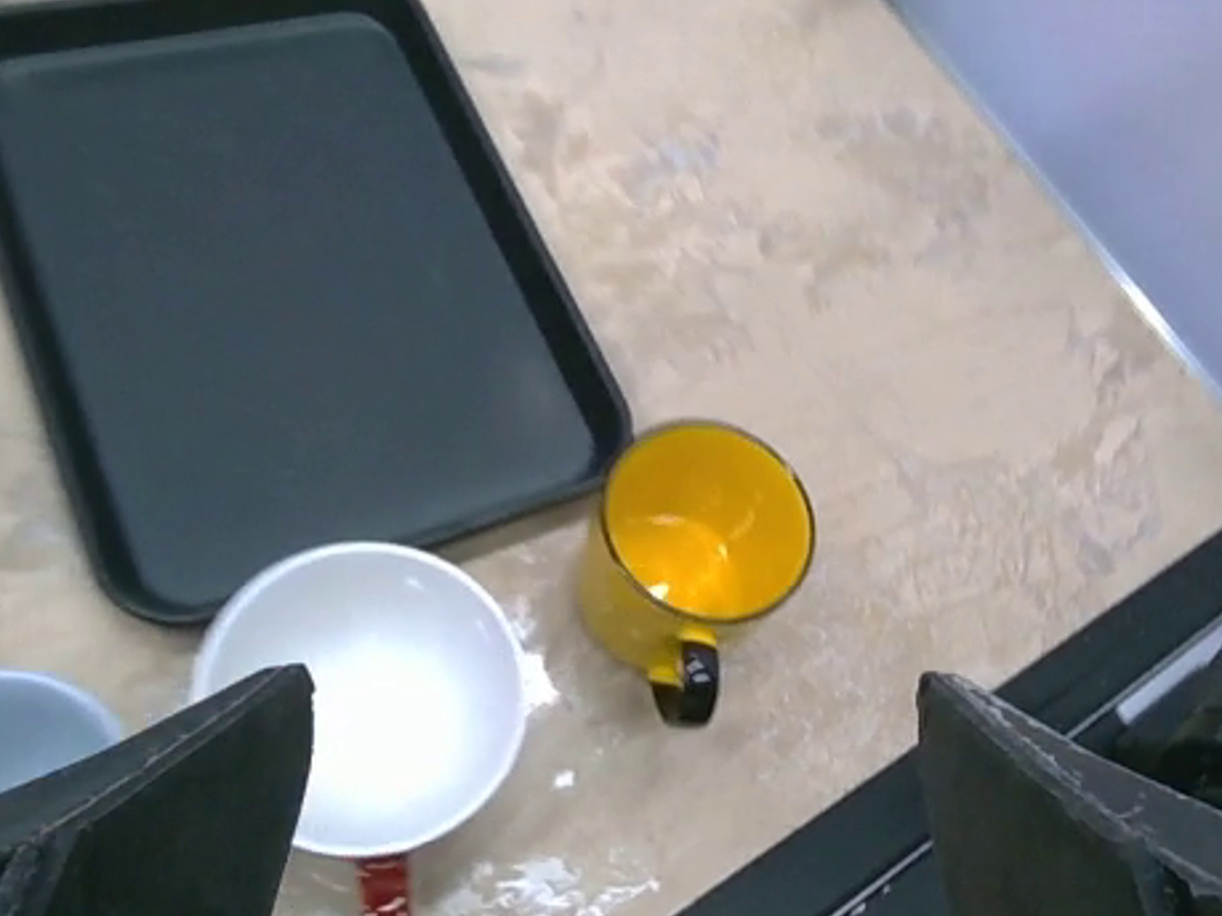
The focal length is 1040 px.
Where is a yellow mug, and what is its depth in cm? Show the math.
Position in the image: (701, 536)
Opposite edges: (618, 656), (762, 442)
Size in the image = sqrt((762 - 618)**2 + (656 - 442)**2) = 258 px
Real size ~ 11.0 cm
Depth = focal length * real size / size in the image = 1040 * 11.0 / 258 = 44.3 cm
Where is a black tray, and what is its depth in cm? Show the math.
Position in the image: (299, 323)
Opposite edges: (20, 338), (510, 181)
Size in the image = sqrt((510 - 20)**2 + (338 - 181)**2) = 515 px
Real size ~ 23.9 cm
Depth = focal length * real size / size in the image = 1040 * 23.9 / 515 = 48.3 cm
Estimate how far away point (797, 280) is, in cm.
58.5
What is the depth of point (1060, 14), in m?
0.661
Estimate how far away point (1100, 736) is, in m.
0.515
